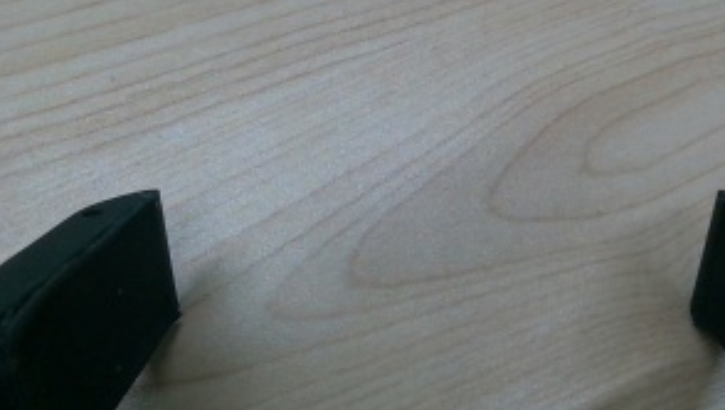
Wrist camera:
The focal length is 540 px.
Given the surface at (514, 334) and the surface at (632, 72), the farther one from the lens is the surface at (632, 72).
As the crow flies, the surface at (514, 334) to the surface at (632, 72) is 0.076 meters.
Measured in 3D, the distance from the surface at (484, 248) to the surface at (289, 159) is 0.048 meters.
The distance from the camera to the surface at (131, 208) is 0.080 meters.
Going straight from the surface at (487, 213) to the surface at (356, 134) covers 0.036 meters.
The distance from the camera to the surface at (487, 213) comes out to 0.120 meters.
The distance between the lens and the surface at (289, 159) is 0.124 meters.
